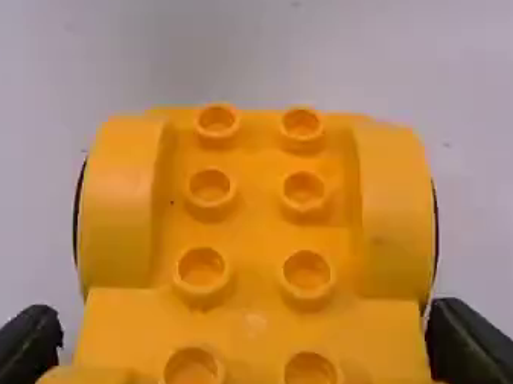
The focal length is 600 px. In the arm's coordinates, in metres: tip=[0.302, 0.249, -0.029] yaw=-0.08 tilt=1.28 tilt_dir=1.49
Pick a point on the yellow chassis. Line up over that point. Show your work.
Yellow chassis: at (256, 186)
Going straight down, the gripper lands at: (248, 335)
Offset right in the picture ~ 0.001 m
Offset up in the picture ~ 0.021 m
Picture right, in the arm's axes = (cos(yaw), sin(yaw)) = (cos(-0.08), sin(-0.08)) = (0.997, -0.080)
Picture up, in the arm's axes = (-sin(yaw), cos(yaw)) = (0.080, 0.997)
Move = offset right * picture right + offset up * picture up = 0.001 * (0.997, -0.080) + 0.021 * (0.080, 0.997) = (0.003, 0.021) m
Goal = tip + move = (0.302, 0.249) + (0.003, 0.021) = (0.305, 0.270) m
Distance to move = sqrt(0.003**2 + 0.021**2) = 0.021 m
Lined up before moving (within 0.02 m)? 0.021 >= 0.02, so no
